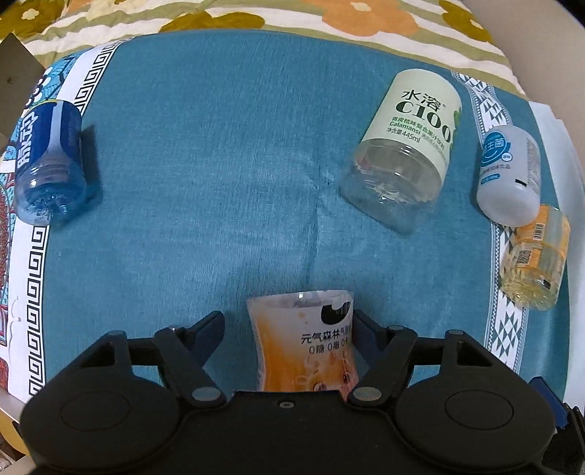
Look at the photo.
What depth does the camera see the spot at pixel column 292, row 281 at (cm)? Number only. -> 18.6
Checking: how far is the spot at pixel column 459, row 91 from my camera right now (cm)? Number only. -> 22.0
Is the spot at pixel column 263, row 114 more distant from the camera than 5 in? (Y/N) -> Y
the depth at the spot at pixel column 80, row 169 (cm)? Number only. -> 14.9
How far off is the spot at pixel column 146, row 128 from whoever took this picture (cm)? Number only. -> 18.9
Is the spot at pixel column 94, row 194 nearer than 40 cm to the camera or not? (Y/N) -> Y
